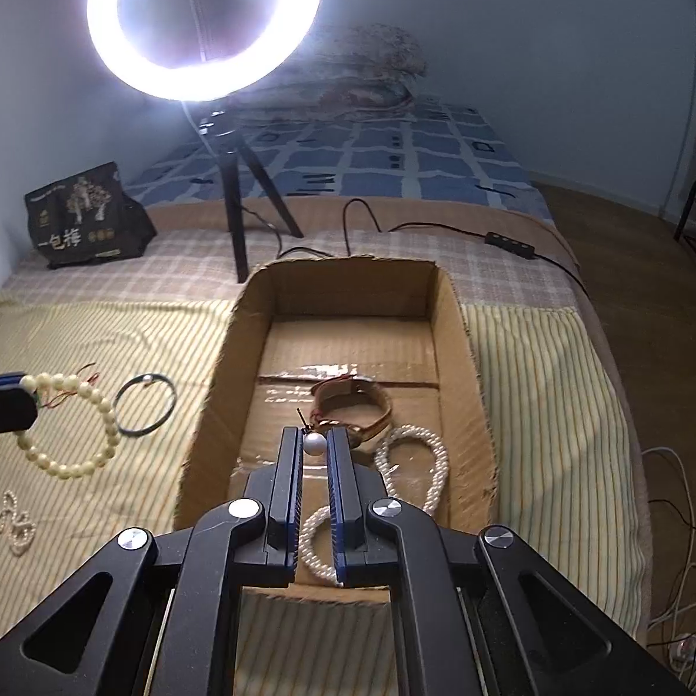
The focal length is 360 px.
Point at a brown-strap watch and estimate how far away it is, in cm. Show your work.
Pixel: (346, 385)
Endpoints: (311, 390), (387, 426)
Apparent span = sqrt((387 - 311)^2 + (426 - 390)^2) = 84 px
True span: about 6.3 cm
Distance = focal length * true span / apparent span = 360 * 6.3 / 84 = 27.0 cm
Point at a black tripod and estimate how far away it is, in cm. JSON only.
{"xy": [228, 146], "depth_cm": 35.9}
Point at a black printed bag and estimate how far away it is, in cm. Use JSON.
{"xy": [81, 220], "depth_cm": 46.2}
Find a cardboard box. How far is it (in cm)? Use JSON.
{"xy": [307, 321], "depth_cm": 34.8}
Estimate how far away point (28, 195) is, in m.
0.441
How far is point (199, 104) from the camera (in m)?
0.325
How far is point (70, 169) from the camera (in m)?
0.642
